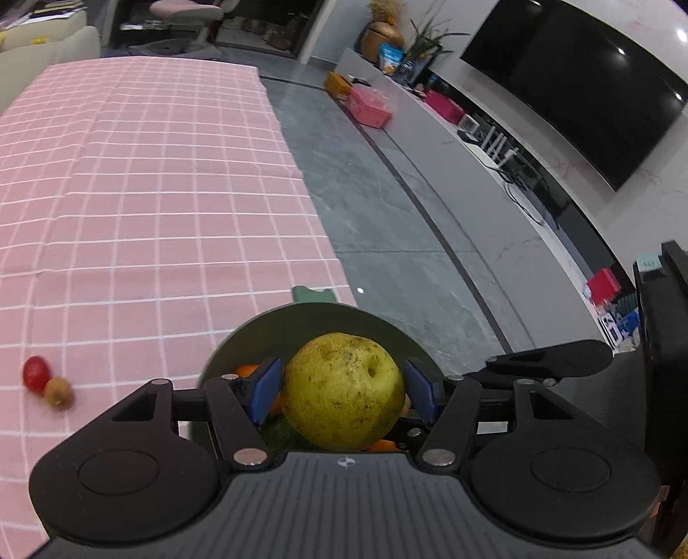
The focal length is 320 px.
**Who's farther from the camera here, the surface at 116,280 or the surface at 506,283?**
The surface at 506,283

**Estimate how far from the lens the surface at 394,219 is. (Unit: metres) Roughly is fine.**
1.3 meters

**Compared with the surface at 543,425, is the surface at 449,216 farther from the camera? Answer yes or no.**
Yes

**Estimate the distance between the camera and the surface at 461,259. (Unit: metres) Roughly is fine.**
1.3 meters

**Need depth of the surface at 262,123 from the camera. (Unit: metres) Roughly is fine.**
0.5 meters

